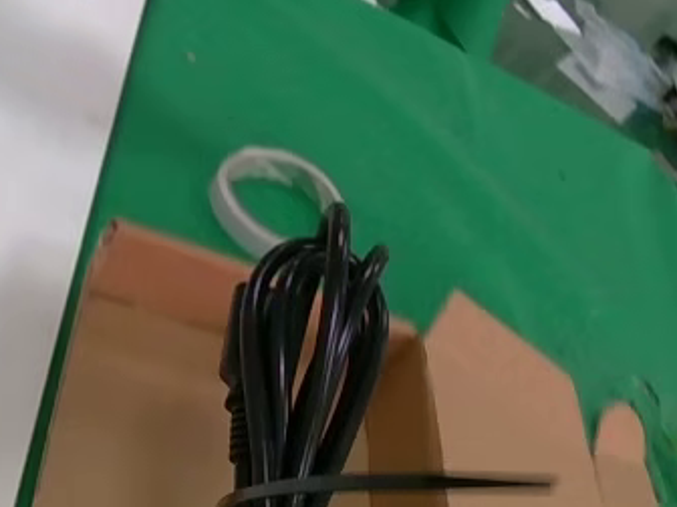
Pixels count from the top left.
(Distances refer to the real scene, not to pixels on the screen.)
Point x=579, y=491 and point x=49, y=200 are 356 mm apart.
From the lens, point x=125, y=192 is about 457 mm away.
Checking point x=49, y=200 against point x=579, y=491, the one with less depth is point x=49, y=200.
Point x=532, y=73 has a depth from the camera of 2747 mm.
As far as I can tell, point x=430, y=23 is 1454 mm from the camera.
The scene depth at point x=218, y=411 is 393 mm.
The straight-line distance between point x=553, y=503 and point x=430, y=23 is 1136 mm.
